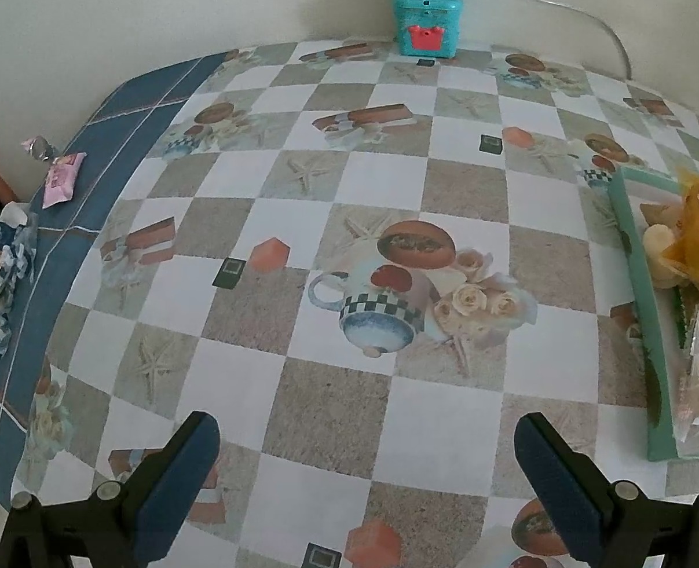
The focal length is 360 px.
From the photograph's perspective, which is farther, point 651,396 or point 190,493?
point 651,396

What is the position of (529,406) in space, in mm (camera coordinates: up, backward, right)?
(-70, -181, 105)

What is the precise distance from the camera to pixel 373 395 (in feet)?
0.651

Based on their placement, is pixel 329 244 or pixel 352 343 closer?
pixel 352 343

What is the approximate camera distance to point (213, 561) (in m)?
0.155

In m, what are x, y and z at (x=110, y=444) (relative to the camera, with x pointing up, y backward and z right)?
(-0.113, -0.200, -0.179)

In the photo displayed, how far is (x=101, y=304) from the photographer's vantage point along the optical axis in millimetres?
261

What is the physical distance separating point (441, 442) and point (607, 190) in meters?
0.258

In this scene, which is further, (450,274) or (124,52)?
(124,52)

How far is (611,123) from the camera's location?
0.293 m

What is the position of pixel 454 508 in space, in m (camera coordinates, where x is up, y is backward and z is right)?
(-0.121, -0.160, 0.057)

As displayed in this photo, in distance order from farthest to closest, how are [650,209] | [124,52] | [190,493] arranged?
1. [124,52]
2. [650,209]
3. [190,493]

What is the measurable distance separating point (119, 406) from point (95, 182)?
30.5 cm

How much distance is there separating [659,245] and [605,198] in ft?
0.261

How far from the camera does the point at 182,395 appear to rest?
0.212 m

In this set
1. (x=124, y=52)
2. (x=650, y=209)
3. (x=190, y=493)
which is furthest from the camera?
(x=124, y=52)

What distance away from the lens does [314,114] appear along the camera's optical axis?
0.335m

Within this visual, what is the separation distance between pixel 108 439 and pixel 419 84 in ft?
1.453

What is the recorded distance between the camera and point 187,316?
0.242 m

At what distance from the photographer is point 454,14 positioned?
0.315 m

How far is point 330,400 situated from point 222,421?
0.071 metres

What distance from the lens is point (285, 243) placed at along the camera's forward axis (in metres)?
0.259

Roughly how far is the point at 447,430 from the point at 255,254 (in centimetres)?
17.9
